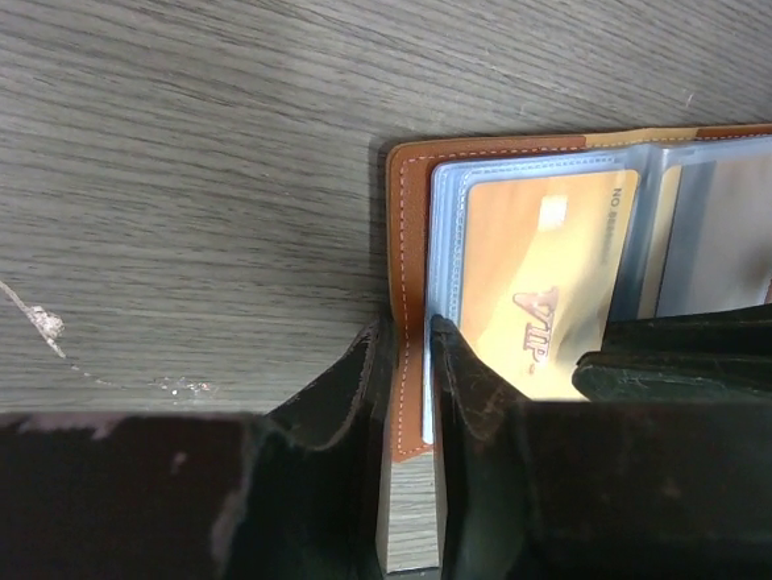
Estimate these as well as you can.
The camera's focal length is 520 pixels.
Input: If the tan credit card @ (546, 237) were nudged slightly to the left from the camera's view, would the tan credit card @ (546, 237) and the leather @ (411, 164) end up further apart or closer together?
Output: Closer together.
Input: A vertical partition drawn in the image halfway between the tan credit card @ (546, 237) and the leather splits the picture in two. Which part holds the tan credit card @ (546, 237): right or left?
Output: Right.
